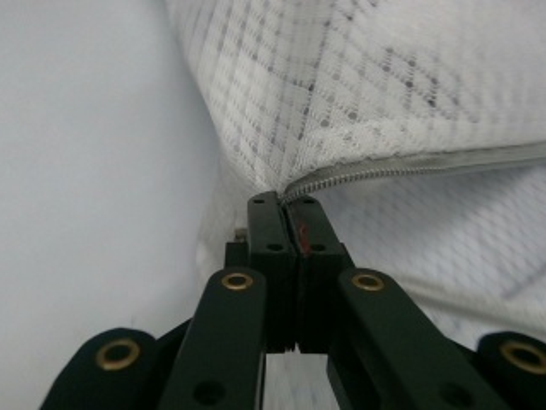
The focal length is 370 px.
What's the distance from my viewpoint to the surface at 430,231? Roughly is fine.
Answer:
167 mm
Say the depth of the zipper at 429,161. Roughly is fine.
Answer:
151 mm
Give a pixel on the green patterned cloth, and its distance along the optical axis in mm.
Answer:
not in view
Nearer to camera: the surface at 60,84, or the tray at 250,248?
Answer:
not in view
